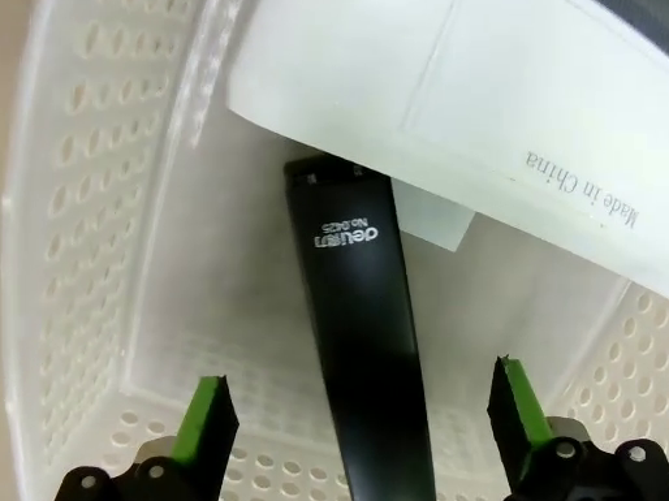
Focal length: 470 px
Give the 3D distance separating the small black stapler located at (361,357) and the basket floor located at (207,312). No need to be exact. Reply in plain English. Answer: Straight-line distance, the small black stapler located at (361,357) to the basket floor located at (207,312): 7 centimeters.
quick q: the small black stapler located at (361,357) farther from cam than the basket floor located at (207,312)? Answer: no
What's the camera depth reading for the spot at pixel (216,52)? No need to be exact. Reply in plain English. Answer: In this image, the depth of the spot at pixel (216,52) is roughly 14 centimeters.
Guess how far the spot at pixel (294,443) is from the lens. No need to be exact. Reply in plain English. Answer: Relative to the camera, the spot at pixel (294,443) sits at a depth of 19 centimeters.
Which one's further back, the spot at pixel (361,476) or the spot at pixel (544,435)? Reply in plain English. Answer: Comparing the spot at pixel (544,435) and the spot at pixel (361,476), the more distant object is the spot at pixel (361,476).
